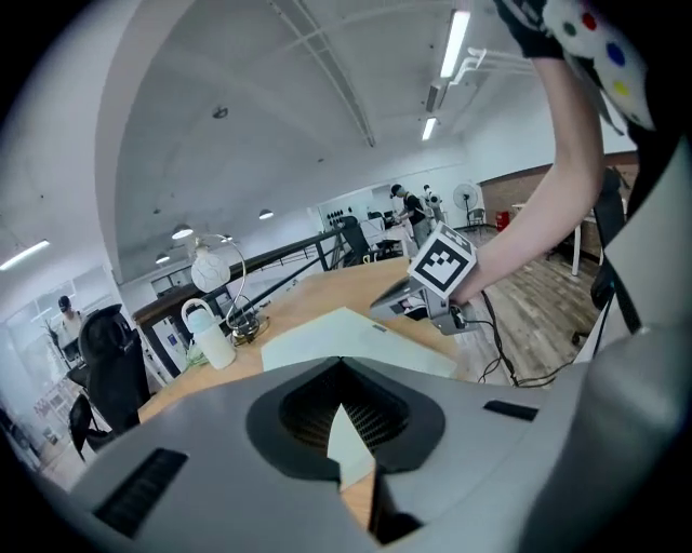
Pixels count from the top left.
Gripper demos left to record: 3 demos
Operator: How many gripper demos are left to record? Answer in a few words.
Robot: 3 demos
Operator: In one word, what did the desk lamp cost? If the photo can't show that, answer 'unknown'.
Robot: Unknown
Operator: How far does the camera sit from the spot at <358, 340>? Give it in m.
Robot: 0.33
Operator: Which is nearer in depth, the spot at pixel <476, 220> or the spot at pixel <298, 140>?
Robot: spot at pixel <298, 140>
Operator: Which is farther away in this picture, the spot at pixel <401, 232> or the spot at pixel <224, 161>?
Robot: spot at pixel <224, 161>
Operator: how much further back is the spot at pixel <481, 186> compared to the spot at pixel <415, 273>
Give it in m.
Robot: 4.02
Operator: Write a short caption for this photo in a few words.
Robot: Wide-angle gripper view of an office
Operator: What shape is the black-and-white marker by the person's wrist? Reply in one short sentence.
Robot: The marker is square.
